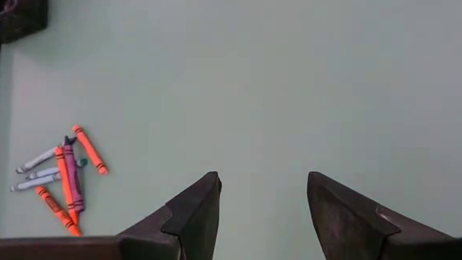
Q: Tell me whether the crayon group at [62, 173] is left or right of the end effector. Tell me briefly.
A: Hmm, left.
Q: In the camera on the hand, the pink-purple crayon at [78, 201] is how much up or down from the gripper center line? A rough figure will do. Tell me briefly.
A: Target offset 11 centimetres down.
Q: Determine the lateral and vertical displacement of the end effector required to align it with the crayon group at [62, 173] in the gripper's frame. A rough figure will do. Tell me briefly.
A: Go 21 centimetres left and 8 centimetres down.
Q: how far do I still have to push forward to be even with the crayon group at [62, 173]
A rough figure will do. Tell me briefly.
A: Around 17 centimetres forward.
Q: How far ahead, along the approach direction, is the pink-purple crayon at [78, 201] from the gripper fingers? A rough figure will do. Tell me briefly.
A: About 15 centimetres, forward only.
